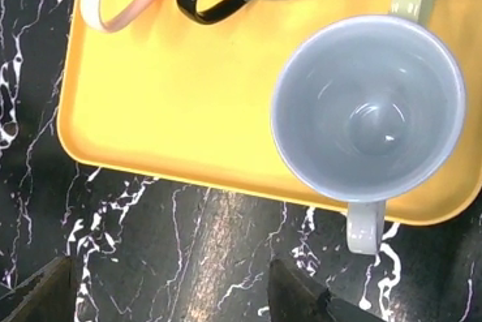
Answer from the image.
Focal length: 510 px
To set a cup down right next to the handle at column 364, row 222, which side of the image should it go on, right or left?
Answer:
right
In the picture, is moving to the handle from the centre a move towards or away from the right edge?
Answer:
towards
